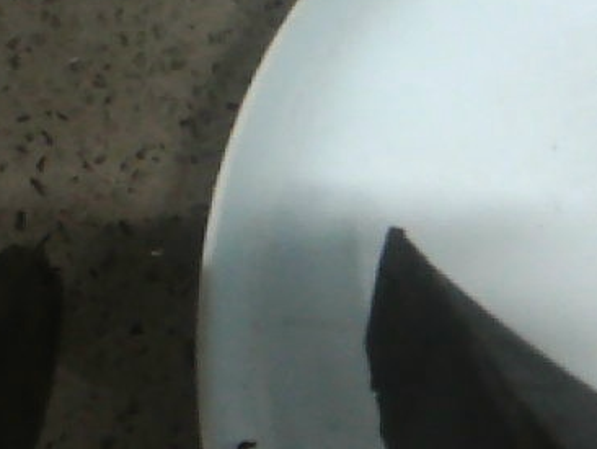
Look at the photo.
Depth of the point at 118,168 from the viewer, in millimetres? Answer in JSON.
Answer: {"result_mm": 138}
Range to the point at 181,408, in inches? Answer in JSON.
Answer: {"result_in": 5.5}
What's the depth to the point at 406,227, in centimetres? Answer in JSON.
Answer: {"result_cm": 14.9}
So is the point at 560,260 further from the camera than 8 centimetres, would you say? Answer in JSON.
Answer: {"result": true}
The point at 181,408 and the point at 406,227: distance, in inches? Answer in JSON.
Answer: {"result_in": 2.0}
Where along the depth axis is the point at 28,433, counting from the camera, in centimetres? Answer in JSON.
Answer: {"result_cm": 11.4}
